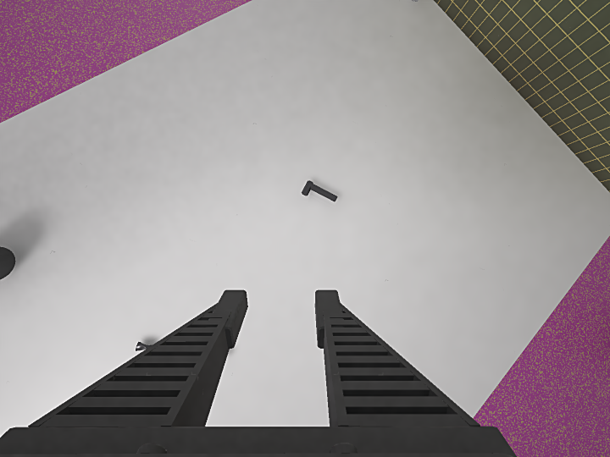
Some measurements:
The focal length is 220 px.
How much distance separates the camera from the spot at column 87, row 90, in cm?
29.2 cm.

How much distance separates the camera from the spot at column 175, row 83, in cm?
31.1 cm.

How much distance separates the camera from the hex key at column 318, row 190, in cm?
30.4 cm.

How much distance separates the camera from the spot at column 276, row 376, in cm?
26.5 cm.

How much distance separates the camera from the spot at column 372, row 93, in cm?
35.3 cm.

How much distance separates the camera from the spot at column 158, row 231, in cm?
27.5 cm.

